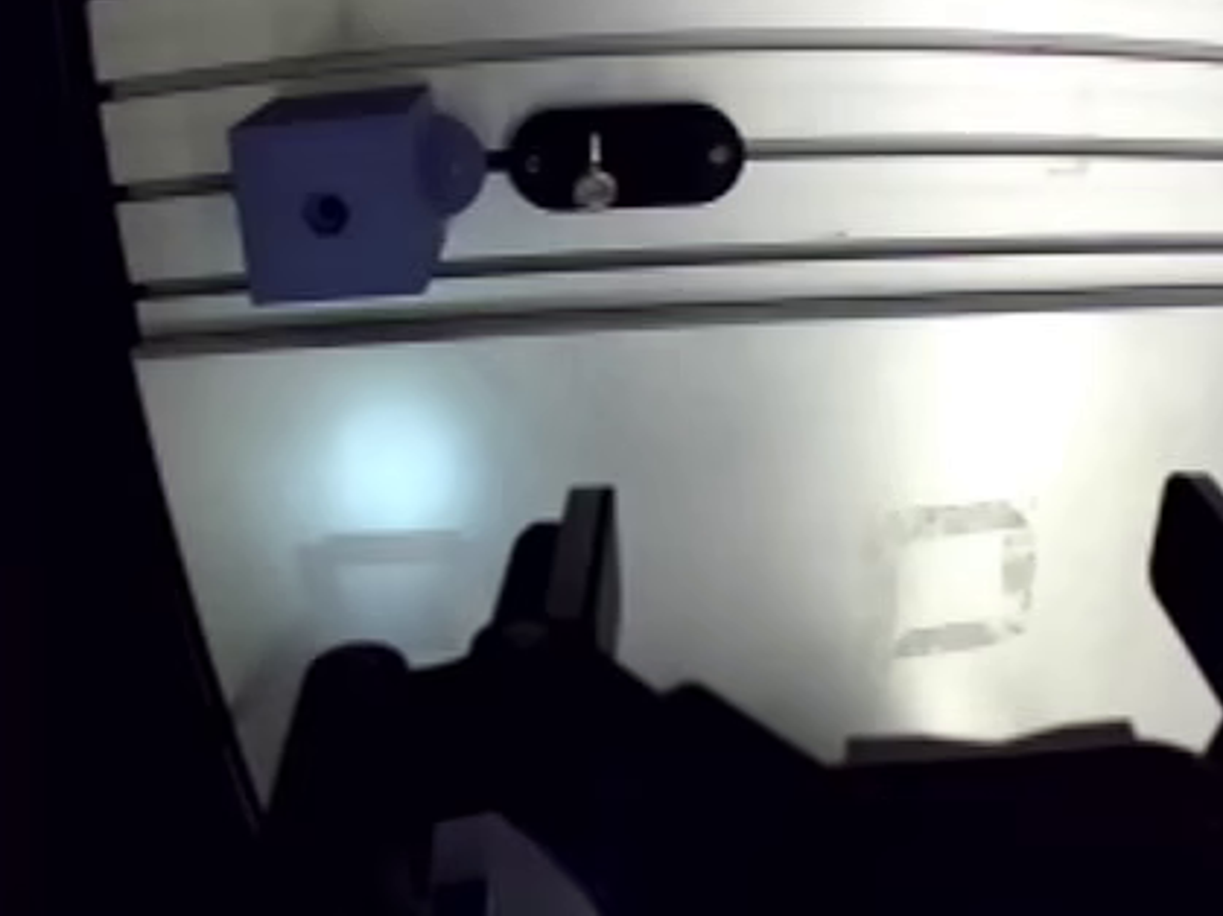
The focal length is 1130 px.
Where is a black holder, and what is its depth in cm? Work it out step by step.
Pixel: (658, 153)
Edge pixels: (494, 163), (745, 150)
Apparent span = √((745 − 494)² + (163 − 150)²) = 251 px
Real span ≈ 11.1 cm
Distance = focal length × real span / apparent span = 1130 × 11.1 / 251 = 50.0 cm
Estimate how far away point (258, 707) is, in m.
0.591
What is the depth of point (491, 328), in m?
0.520
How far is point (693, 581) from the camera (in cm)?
58.0
